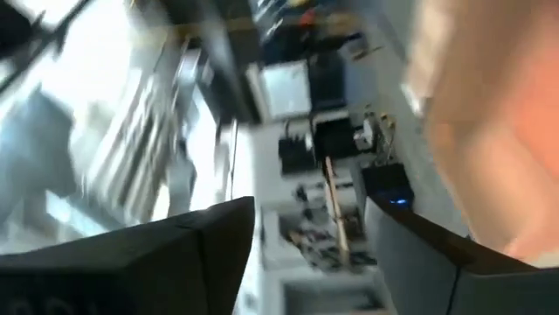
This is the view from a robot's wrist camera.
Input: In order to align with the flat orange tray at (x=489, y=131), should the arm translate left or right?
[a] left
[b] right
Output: [b]
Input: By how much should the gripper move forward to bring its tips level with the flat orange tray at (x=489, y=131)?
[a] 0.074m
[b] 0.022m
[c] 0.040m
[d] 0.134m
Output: [d]
